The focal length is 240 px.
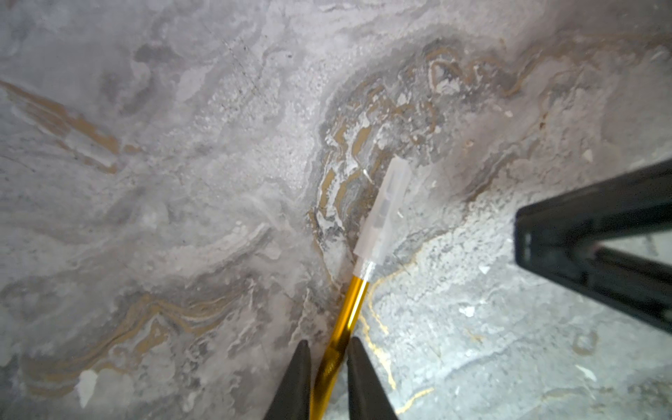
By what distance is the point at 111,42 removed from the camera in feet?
0.301

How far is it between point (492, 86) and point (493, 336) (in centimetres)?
10.8

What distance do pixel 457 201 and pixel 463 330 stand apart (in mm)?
54

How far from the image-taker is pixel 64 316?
8.8cm

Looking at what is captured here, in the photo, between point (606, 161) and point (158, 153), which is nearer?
point (158, 153)

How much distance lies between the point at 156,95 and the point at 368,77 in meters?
0.087

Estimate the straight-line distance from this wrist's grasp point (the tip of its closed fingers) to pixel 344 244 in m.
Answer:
0.039

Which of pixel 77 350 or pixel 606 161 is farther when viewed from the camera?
pixel 606 161

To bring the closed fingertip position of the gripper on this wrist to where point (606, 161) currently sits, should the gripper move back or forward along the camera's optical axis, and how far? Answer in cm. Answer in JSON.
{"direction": "forward", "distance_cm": 2.0}

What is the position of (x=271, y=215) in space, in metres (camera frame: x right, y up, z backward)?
(-0.024, 0.000, -0.097)

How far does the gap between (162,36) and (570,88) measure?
185 mm

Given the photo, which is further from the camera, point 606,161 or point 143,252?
point 606,161

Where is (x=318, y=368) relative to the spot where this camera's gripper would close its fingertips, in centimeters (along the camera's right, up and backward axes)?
(-0.5, -0.9, -0.3)

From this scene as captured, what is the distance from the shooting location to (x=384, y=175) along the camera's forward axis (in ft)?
0.338

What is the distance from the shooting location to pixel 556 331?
0.110 meters

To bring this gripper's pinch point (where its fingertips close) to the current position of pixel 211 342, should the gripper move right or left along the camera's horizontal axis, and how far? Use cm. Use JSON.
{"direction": "left", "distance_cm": 4.7}

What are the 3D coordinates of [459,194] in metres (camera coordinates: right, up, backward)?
(0.059, 0.008, -0.107)

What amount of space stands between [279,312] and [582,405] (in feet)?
0.489

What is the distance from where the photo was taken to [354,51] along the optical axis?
4.04 inches

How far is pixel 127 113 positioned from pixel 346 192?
0.091 m

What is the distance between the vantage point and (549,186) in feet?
0.367

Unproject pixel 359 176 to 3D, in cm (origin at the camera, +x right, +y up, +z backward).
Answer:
(1.3, 1.5, -10.2)

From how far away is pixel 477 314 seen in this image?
0.106 meters

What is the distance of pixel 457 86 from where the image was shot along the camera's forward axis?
0.353 ft

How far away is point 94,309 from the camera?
8.9 cm
